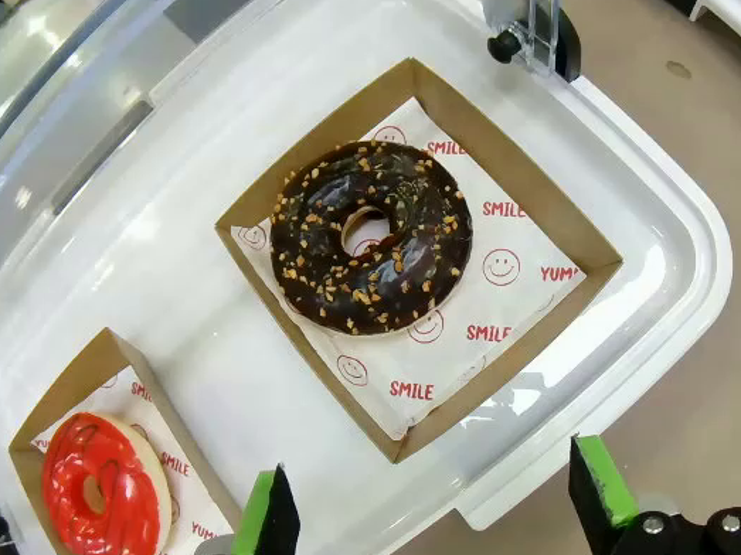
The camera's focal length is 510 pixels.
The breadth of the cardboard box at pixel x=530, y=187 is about 134 mm.
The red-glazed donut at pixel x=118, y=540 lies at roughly 221 mm from the camera.
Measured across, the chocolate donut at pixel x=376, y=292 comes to 89 mm.
